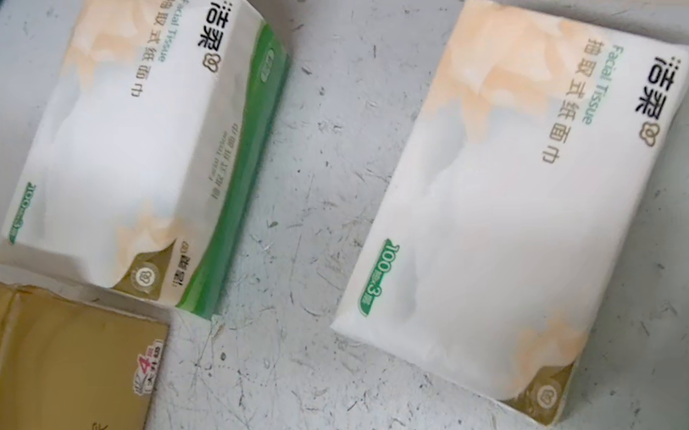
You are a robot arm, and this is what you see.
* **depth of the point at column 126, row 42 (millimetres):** 290
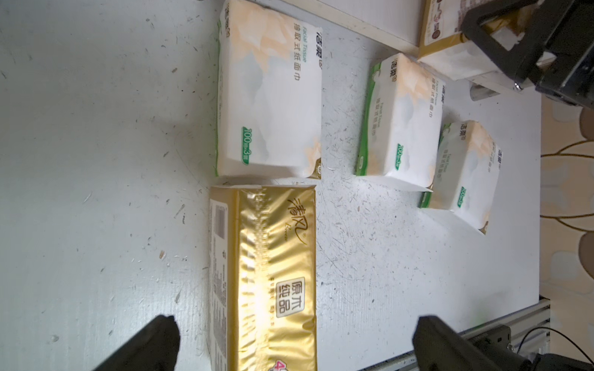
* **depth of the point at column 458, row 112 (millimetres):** 426
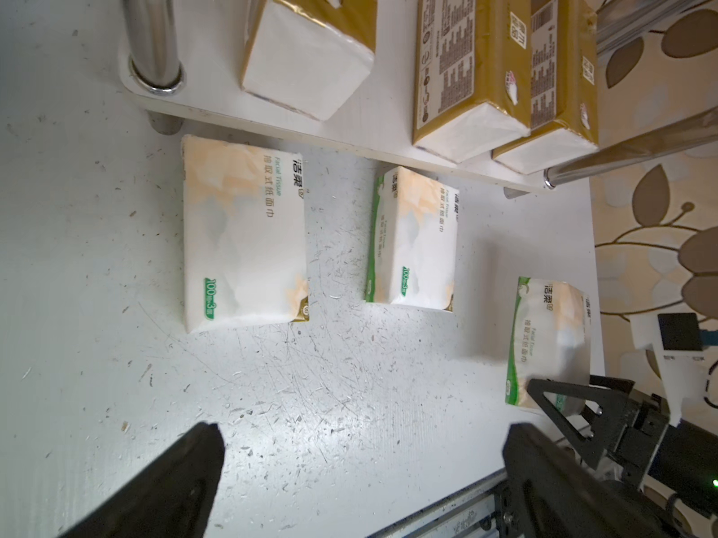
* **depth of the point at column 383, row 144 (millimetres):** 282
